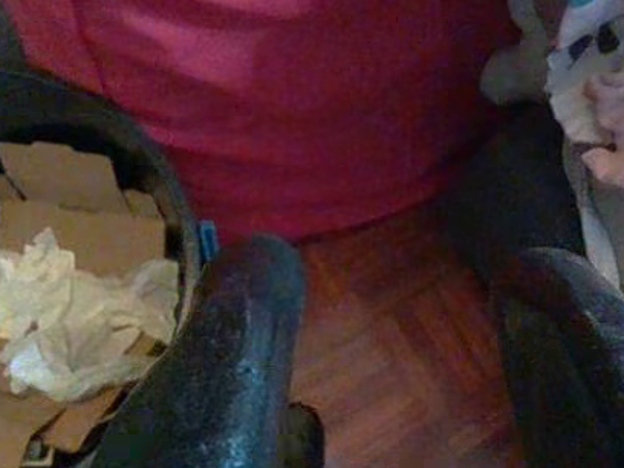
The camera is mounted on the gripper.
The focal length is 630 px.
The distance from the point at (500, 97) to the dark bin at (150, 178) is 28.2 cm.
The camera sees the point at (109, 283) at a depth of 51.0 cm.
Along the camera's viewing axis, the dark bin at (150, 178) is 45.4 cm out.
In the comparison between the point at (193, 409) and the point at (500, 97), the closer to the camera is the point at (193, 409).
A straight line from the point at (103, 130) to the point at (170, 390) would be 40.9 cm long.
